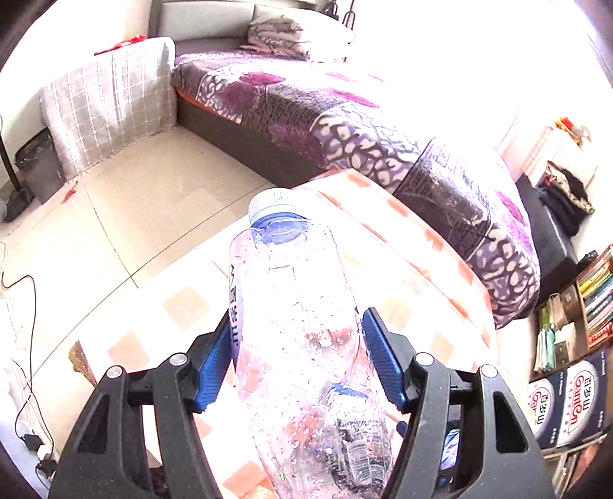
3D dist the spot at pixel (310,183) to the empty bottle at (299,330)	17.1 inches
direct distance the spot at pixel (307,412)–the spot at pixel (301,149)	26.6 inches
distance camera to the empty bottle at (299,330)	3.5 inches
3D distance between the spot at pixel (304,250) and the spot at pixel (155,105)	47.9 inches
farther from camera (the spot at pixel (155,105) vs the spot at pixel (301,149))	The spot at pixel (155,105)
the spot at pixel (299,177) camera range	28.4 inches
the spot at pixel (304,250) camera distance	4.3 inches
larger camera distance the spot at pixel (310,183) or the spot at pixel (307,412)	The spot at pixel (310,183)
